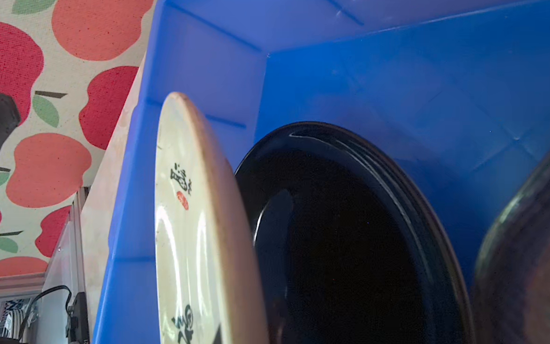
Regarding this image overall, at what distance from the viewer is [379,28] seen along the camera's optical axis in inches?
7.02

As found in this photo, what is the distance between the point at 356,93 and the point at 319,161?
0.200ft

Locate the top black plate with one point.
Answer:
[350,280]

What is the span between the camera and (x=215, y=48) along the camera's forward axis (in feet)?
0.714

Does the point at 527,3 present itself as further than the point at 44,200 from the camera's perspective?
No

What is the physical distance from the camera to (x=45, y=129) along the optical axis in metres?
0.541

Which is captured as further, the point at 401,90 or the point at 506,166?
the point at 401,90

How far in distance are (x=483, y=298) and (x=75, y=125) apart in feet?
2.116

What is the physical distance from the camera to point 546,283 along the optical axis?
0.354 feet

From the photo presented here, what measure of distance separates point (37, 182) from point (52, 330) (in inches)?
10.90

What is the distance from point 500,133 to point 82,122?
0.634 metres

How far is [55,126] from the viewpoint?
54.6 cm

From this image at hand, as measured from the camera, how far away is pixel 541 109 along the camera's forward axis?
0.426 ft

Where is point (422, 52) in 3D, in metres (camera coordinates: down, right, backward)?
(-0.059, 0.076, -0.164)

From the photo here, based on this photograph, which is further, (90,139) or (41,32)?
(90,139)

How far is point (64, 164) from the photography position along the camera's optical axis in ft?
1.988

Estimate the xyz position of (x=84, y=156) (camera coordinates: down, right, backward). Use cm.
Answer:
(-3.1, -39.1, -61.7)

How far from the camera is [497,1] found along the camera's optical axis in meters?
0.137
